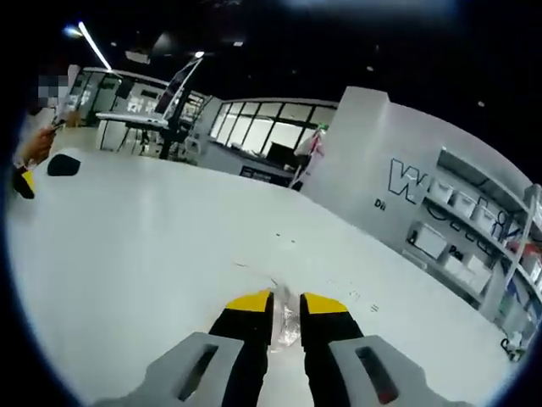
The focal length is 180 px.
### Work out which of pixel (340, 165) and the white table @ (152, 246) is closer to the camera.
The white table @ (152, 246).

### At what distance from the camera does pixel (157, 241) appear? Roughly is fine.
I'd say 0.2m.

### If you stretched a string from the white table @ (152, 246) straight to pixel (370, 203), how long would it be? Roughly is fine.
About 2.6m apart.

